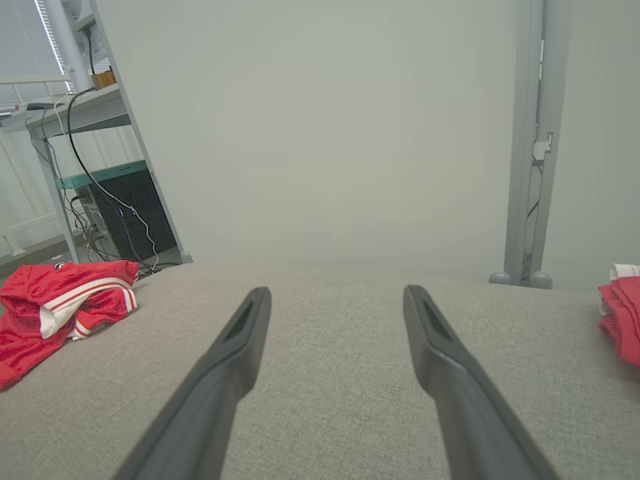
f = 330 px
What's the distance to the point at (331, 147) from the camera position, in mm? 725 millimetres.
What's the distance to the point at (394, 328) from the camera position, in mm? 317 millimetres.
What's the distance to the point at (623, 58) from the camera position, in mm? 455 millimetres.
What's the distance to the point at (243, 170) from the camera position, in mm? 867 millimetres.
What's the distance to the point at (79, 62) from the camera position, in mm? 1153 millimetres.
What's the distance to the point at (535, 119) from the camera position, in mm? 535 millimetres.
